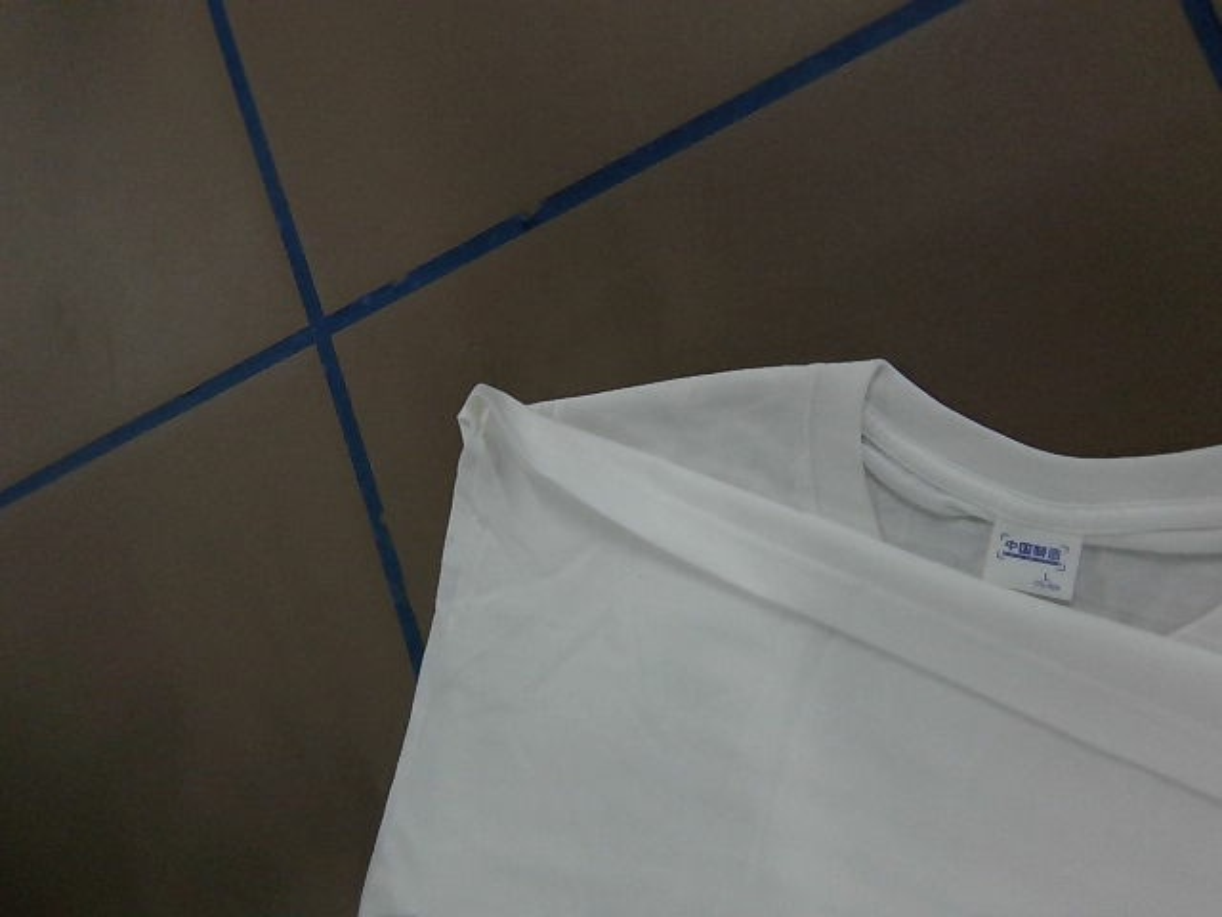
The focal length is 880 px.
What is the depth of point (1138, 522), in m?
0.313
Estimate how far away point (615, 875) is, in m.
0.388
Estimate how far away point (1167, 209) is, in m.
0.311
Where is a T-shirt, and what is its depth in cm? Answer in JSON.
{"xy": [799, 644], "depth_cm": 35.8}
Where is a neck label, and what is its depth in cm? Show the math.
Position in the image: (1028, 558)
Endpoints: (1026, 590), (1039, 530)
Size in pixels = √((1039 − 1026)² + (590 − 530)²) = 61 px
True size ≈ 2.3 cm
Distance from the camera = focal length × true size / size in pixels = 880 × 2.3 / 61 = 33.2 cm
